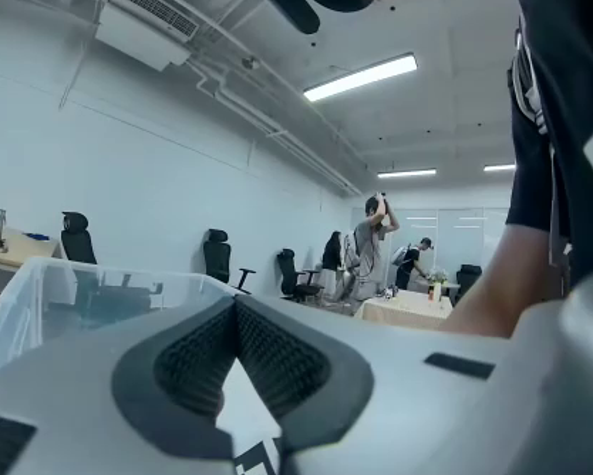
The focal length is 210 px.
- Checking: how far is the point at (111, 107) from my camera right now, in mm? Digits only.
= 1386
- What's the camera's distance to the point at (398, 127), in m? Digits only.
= 3.945
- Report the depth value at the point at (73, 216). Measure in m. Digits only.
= 1.073
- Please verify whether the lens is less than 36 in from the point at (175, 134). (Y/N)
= N
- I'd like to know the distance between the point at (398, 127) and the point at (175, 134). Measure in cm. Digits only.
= 412.3
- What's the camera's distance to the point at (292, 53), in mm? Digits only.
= 2192
